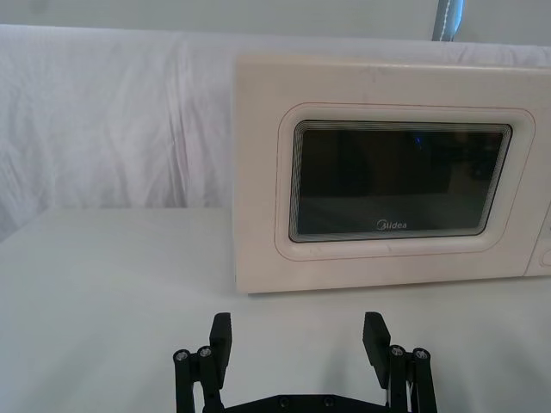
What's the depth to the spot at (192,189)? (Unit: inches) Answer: 27.9 in, roughly.
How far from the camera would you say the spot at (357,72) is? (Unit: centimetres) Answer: It's about 29.6 cm away.
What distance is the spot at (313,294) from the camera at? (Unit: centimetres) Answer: Looks like 39.8 cm.
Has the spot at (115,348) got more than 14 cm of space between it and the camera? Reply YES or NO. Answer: YES
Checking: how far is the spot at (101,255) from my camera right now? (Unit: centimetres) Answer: It's about 47.8 cm away.
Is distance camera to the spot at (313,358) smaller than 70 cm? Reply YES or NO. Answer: YES
